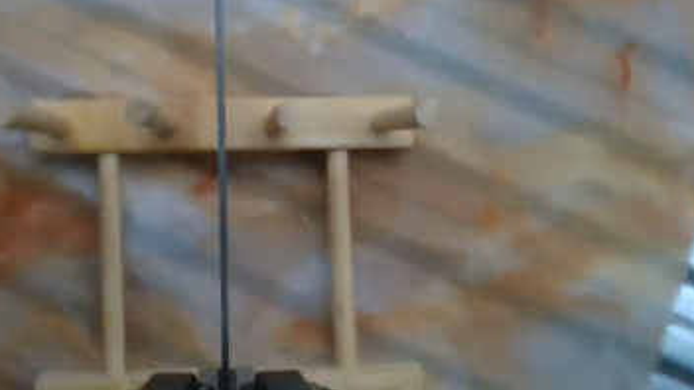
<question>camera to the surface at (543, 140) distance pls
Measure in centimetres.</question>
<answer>around 38.5 cm</answer>
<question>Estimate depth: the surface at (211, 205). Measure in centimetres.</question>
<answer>around 36.6 cm</answer>
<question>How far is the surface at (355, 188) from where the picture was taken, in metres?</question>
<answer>around 0.375 m</answer>
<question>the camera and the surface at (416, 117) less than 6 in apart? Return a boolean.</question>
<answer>false</answer>
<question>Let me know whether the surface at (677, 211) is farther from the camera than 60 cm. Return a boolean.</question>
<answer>false</answer>
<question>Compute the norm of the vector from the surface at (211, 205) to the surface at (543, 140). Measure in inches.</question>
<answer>around 5.6 in</answer>
